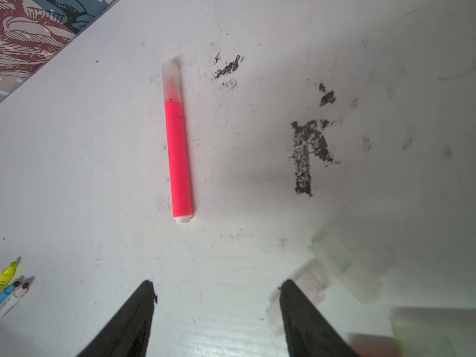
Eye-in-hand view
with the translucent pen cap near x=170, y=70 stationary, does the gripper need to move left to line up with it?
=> Yes.
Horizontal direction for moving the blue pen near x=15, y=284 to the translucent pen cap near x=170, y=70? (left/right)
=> Right.
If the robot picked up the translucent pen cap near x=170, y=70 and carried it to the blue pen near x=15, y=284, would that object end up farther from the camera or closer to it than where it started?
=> Farther.
